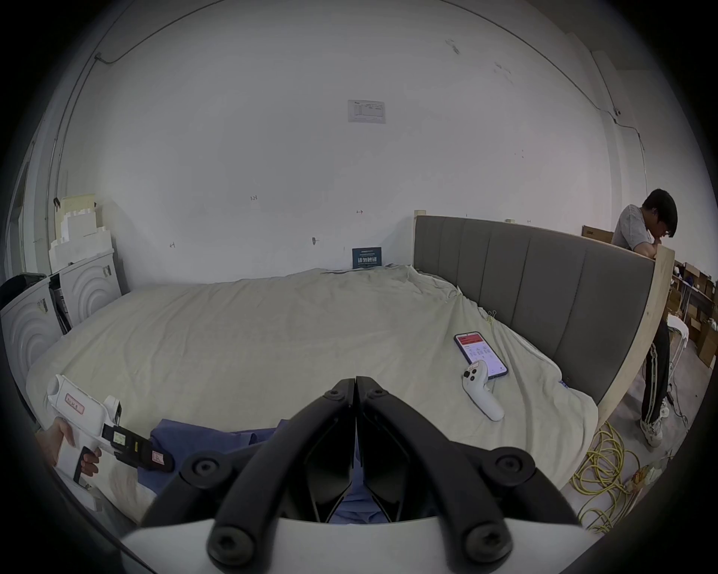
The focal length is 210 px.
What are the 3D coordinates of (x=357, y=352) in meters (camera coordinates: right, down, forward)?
(-0.005, 0.154, 0.485)

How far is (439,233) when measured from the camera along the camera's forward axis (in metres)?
0.874

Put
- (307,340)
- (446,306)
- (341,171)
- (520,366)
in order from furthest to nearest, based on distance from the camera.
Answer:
(341,171)
(446,306)
(307,340)
(520,366)

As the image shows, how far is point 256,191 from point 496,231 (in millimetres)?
1178

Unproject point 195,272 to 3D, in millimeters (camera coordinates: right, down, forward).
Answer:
(-1065, -98, 1113)

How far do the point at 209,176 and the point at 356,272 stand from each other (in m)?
1.070

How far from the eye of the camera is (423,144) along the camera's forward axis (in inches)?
42.73

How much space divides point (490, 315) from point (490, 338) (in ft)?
0.292

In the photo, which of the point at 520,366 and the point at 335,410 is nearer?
the point at 335,410

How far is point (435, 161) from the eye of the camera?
1.131m

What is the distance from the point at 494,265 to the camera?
0.541 meters

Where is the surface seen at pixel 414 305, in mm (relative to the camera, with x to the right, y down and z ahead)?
(182, 58, 691)

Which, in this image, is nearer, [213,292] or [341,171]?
[213,292]

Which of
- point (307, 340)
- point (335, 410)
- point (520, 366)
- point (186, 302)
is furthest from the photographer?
point (186, 302)

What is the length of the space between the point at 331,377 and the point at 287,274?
0.932 m

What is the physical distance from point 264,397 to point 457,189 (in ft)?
4.838

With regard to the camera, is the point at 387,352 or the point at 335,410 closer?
the point at 335,410

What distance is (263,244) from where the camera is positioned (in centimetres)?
114.5

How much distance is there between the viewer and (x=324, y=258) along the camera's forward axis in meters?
1.233

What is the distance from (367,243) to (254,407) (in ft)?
3.503

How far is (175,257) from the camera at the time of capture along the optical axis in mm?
1054

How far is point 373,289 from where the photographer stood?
0.846 metres

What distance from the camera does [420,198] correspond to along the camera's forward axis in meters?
1.199
